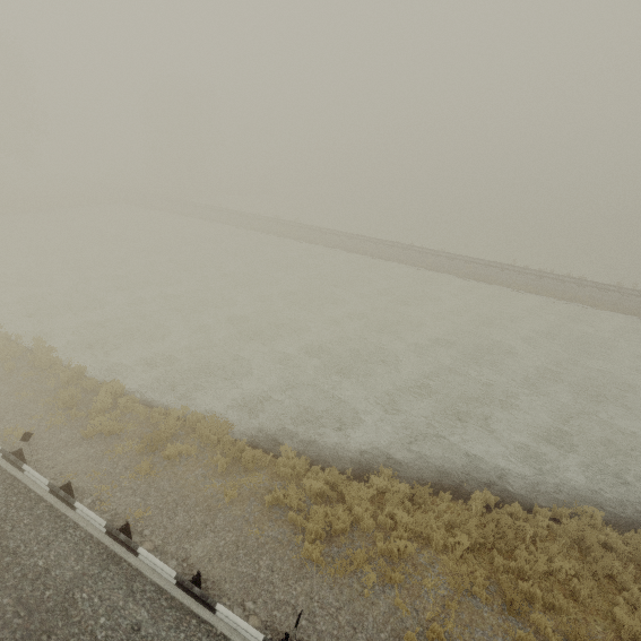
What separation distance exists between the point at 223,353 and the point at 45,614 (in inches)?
435

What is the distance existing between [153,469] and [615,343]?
2588cm

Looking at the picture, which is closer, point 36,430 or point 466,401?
point 36,430

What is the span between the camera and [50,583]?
7330mm

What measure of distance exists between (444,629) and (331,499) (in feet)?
11.7

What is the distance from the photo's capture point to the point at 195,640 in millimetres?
6872

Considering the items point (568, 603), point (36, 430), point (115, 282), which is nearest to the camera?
point (568, 603)

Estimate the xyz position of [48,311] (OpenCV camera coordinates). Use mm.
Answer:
(-14666, -511, 18959)

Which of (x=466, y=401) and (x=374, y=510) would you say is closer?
(x=374, y=510)

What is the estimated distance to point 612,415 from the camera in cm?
1580

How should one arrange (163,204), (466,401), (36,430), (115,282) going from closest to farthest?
(36,430) < (466,401) < (115,282) < (163,204)

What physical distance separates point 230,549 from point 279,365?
8.75m

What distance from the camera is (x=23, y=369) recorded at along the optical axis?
44.6 feet

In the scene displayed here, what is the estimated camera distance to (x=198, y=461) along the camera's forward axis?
10705mm

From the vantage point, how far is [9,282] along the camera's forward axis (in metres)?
21.8

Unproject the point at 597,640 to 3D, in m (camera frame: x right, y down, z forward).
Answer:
(5.74, 6.63, 7.96)

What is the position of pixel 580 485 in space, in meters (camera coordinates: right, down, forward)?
(8.27, 5.23, 12.01)

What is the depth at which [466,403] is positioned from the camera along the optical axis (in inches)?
612

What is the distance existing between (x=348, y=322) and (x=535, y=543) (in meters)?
13.7

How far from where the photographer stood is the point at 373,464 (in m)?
11.7

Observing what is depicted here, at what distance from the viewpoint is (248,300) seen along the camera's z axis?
76.3 feet

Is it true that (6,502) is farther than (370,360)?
No
